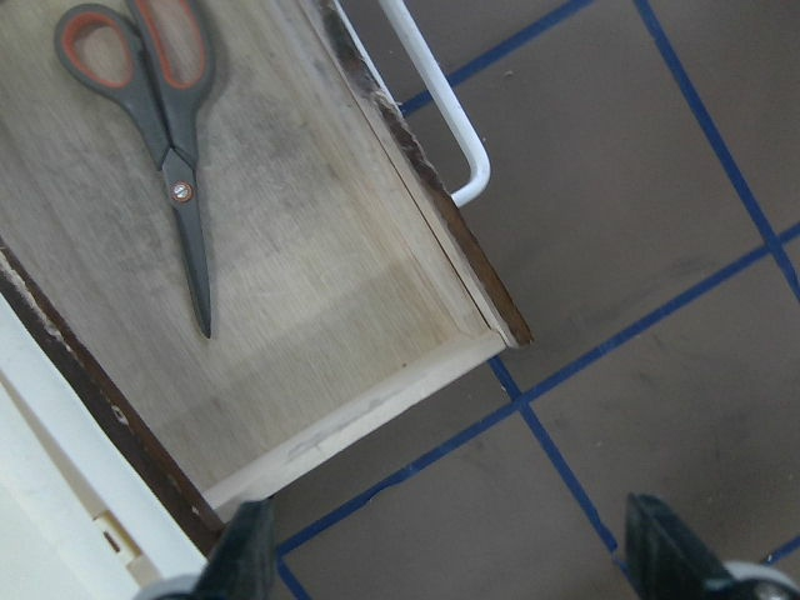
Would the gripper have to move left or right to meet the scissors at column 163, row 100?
Hmm, left.
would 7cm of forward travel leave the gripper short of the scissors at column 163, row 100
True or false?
true
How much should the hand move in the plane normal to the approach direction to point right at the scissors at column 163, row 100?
Move 14.2cm to the left and 14.9cm up.
